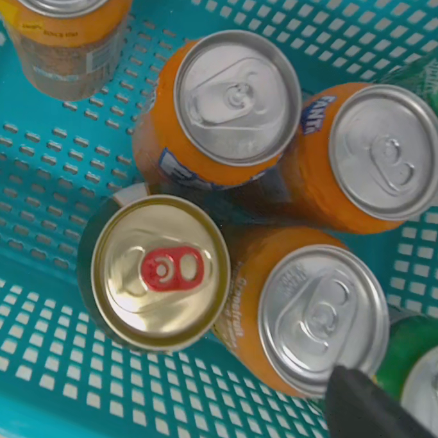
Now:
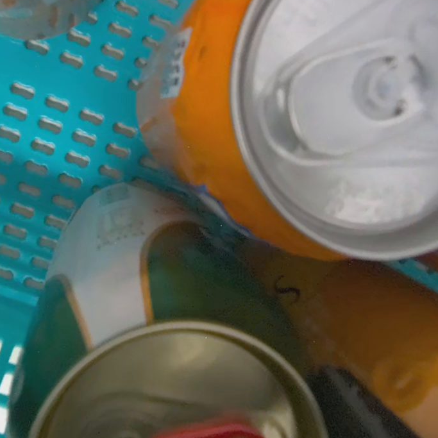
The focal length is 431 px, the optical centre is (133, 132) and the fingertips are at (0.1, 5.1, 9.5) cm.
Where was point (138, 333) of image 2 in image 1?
[141, 200]
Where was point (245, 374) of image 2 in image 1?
[187, 223]
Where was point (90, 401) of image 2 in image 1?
[119, 229]
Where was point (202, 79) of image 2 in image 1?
[166, 96]
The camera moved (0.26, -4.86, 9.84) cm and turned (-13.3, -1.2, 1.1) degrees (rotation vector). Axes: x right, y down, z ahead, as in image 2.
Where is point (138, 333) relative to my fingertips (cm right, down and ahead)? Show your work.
Same point in image 1: (141, 200)
Lens distortion: small
Without the rotation = (141, 200) rotated by (13.3, 1.2, -1.1) degrees = (150, 99)
Shift in y = 99 − 333 = -234 px
Pixels from centre = 99 − 132 = -33 px
Depth = (focal length × move down − pixels from centre × move ahead) ÷ shift = (431 × (-4.86) − (-33) × 9.84) ÷ (-234) = (-2094.66 − (-324.72)) ÷ (-234) = -1769.94 ÷ (-234) = 7.6 cm
Right of the camera ≈ 0.1 cm
Down from the camera ≈ 3.3 cm
Offset = (right, down, depth) − fingertips = (0.1, 3.3, 7.6) − (0.1, 5.1, 9.5) = (0.0, -1.8, -1.9) cm
If I closed now, would that point be between the fingertips? no
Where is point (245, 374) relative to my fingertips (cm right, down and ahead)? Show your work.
Same point in image 1: (187, 223)
Lens distortion: small
Without the rotation = (187, 223) rotated by (13.3, 1.2, -1.1) degrees = (196, 121)
Shift in y = 121 − 374 = -253 px
Pixels from centre = 121 − 132 = -11 px
Depth = (focal length × move down − pixels from centre × move ahead) ÷ shift = (431 × (-4.86) − (-11) × 9.84) ÷ (-253) = (-2094.66 − (-108.24)) ÷ (-253) = -1986.42 ÷ (-253) = 7.9 cm
Right of the camera ≈ 2.0 cm
Down from the camera ≈ 4.1 cm
Offset = (right, down, depth) − fingertips = (2.0, 4.1, 7.9) − (0.1, 5.1, 9.5) = (1.9, -1.0, -1.6) cm
If I closed now, would that point be between the fingertips? maybe
